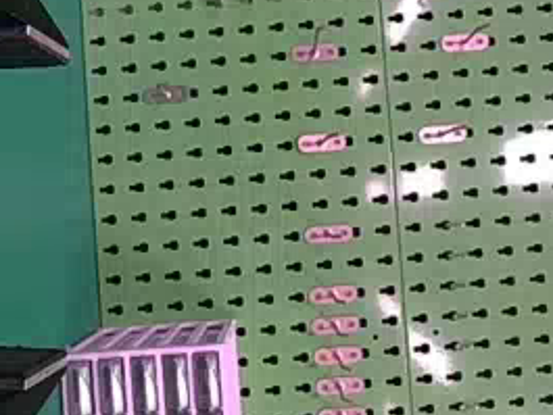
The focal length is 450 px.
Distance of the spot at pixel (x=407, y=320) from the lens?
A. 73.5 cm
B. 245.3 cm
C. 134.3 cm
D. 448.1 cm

A

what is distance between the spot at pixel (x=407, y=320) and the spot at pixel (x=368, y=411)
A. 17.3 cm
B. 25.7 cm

A

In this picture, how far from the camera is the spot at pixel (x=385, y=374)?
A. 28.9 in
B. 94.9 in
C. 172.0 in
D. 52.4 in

A

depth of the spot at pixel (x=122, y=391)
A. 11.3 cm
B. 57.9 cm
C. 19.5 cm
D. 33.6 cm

B

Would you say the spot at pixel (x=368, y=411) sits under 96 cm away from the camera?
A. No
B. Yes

B

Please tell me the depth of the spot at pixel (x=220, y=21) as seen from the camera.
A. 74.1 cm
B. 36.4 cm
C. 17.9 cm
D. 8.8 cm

A

